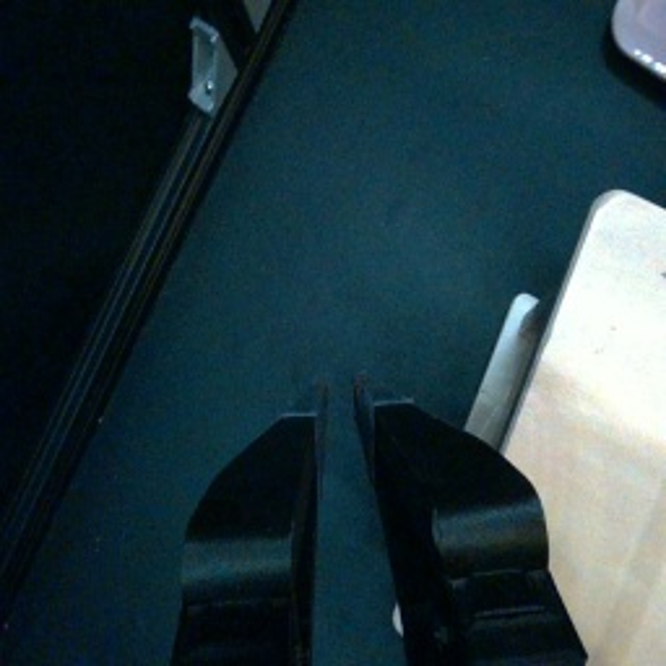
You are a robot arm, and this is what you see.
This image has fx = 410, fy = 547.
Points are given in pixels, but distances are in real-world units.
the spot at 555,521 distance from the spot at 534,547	2.8 inches
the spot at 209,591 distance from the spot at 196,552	0.2 inches
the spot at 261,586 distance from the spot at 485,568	1.5 inches
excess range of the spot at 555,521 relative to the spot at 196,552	2.4 inches
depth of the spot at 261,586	2.7 inches
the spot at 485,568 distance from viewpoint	2.8 inches
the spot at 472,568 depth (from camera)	2.8 inches
